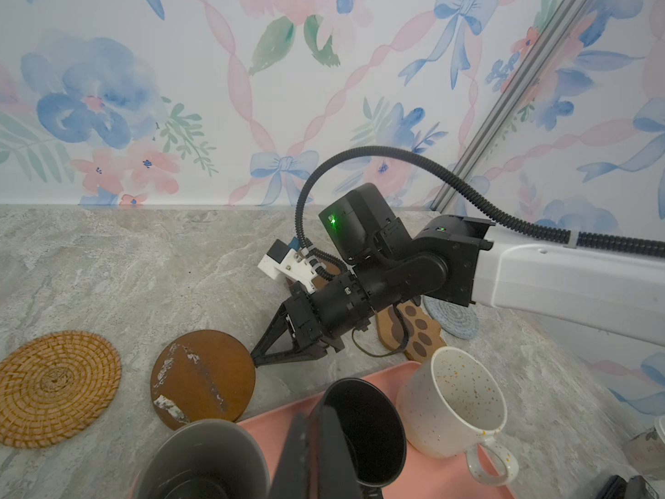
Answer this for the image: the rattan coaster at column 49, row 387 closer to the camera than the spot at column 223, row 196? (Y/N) Y
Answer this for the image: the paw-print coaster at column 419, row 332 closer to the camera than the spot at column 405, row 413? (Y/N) N
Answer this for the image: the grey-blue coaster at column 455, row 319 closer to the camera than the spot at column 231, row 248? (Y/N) N
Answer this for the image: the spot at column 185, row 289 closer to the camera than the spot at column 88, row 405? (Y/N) N
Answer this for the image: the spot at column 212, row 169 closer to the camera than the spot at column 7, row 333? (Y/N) N
